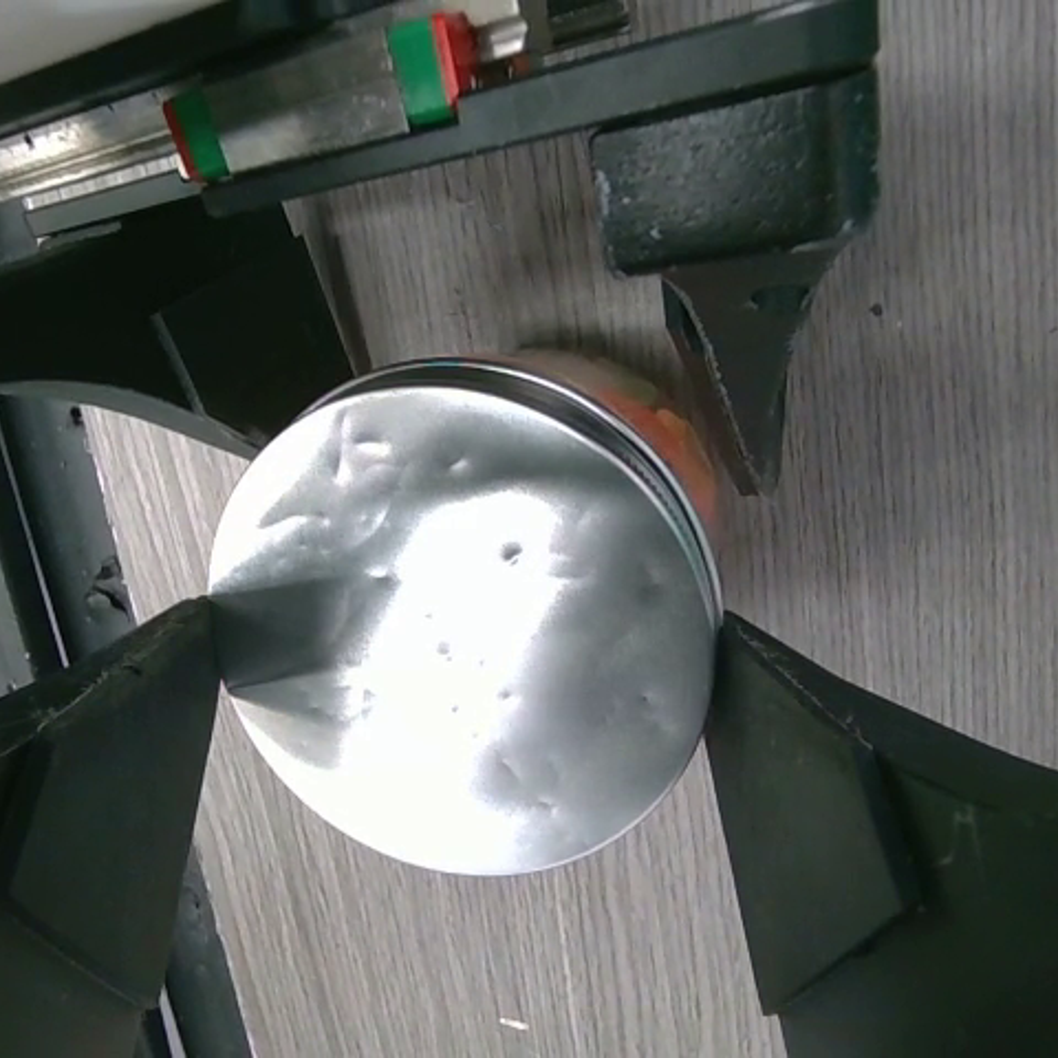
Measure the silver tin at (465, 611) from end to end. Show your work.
Real size ≈ 8.0 cm
Edges: (302, 416), (638, 819)
Apparent size = √((638 - 302)² + (819 - 416)²) = 525 px
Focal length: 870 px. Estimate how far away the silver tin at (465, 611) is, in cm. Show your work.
Distance from the camera = focal length · real size / apparent size = 870 · 8.0 / 525 = 13.3 cm
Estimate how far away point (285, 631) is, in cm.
13.9
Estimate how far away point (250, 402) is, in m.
0.17
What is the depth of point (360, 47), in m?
0.07
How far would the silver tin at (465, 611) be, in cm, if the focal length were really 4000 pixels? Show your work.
Distance from the camera = focal length · real size / apparent size = 4000 · 8.0 / 525 = 61.0 cm
